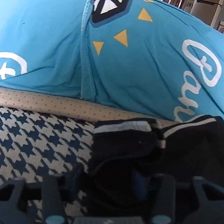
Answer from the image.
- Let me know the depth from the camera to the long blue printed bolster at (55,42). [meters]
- Roughly 0.219 m from the viewpoint.
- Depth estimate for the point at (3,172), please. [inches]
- Depth: 5.9 in.
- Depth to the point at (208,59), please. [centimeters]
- Maybe 24.4 cm.
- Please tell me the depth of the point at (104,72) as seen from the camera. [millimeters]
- The point at (104,72) sits about 238 mm away.
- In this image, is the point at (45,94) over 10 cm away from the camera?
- yes
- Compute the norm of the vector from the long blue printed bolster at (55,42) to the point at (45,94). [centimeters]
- Best guess: 7.3 cm.
